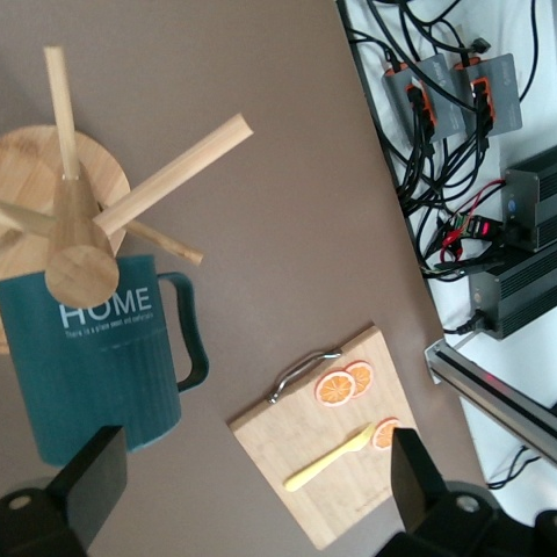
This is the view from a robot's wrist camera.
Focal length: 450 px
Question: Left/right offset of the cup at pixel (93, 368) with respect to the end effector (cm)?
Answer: Close to 8.1cm to the left.

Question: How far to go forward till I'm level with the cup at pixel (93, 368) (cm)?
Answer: 4.9cm along the approach axis.

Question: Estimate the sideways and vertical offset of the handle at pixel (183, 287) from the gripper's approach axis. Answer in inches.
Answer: Go 2.4in to the left and 1.8in up.

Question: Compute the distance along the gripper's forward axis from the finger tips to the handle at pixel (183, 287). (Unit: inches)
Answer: Approximately 6.1in.

